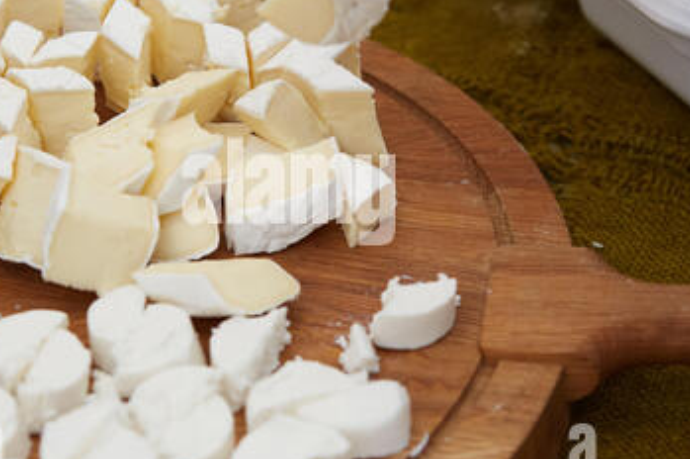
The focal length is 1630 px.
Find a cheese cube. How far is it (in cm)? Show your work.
Location: (220, 285)
Endpoints: (135, 279), (299, 287)
Apparent span = sqrt((299 - 135)^2 + (287 - 279)^2) = 164 px
Actual span ≈ 4.8 cm
Depth = focal length * actual span / apparent span = 1630 * 4.8 / 164 = 47.7 cm
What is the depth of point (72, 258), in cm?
48.5
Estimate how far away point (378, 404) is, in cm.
43.6
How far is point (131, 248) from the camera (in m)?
0.486
